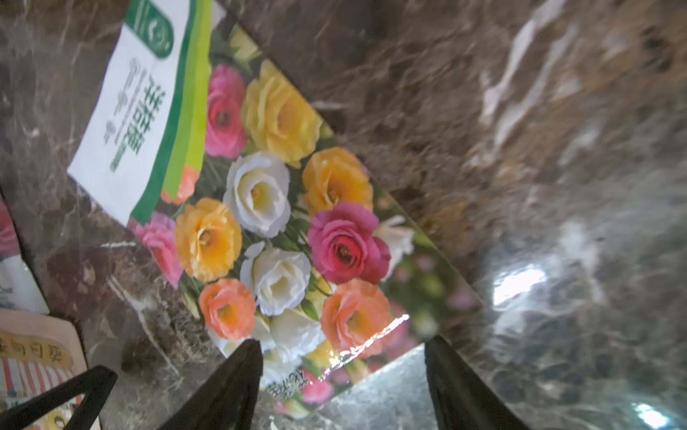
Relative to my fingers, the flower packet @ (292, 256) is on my left.
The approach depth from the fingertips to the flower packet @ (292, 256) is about 0.024 metres.
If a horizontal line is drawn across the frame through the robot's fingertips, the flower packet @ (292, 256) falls above it.
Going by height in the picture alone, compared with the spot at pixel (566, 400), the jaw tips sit higher.
